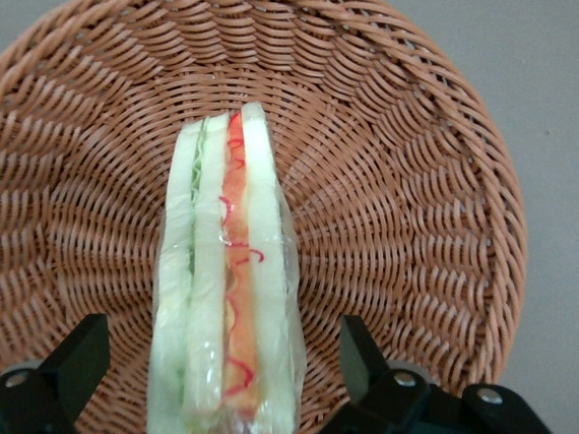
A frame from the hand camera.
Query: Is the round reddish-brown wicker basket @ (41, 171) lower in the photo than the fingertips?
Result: no
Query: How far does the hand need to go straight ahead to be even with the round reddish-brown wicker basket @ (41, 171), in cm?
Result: about 6.9 centimetres
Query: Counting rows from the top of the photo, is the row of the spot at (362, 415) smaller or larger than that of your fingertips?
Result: larger
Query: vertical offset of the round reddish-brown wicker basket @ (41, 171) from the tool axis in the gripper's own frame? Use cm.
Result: up by 5.6 centimetres
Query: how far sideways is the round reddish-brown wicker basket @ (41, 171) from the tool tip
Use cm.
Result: left by 10.9 centimetres
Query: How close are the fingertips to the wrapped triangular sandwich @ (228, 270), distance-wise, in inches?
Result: about 1.2 inches
